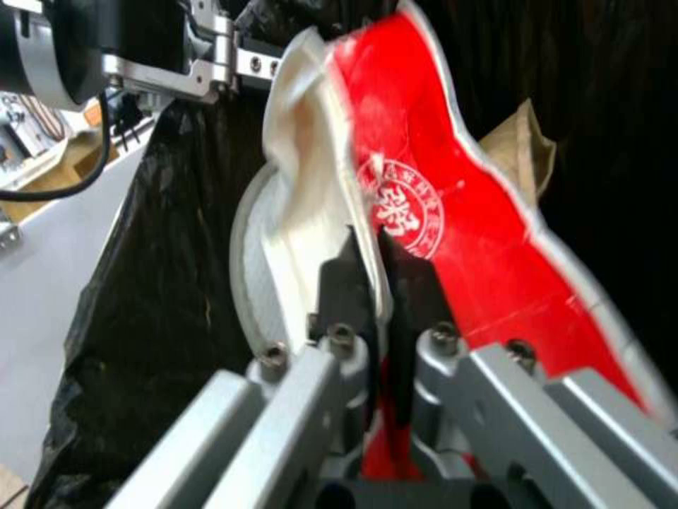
> Tell me the distance from the viewpoint to the point at (12, 283). Use cm. Answer in JSON.
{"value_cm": 50.6}
> Can you tell if the point at (179, 155) is closer to the camera than the point at (41, 223)? Answer in JSON.
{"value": true}
> Find the depth of the point at (48, 358). Use cm. Answer in JSON.
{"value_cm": 54.9}
> What distance is the point at (63, 32) from the camera at in cm? Answer in JSON.
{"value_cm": 14.4}
> How much distance separates the camera from the point at (69, 254) in cm? Answer in JSON.
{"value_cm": 52.5}
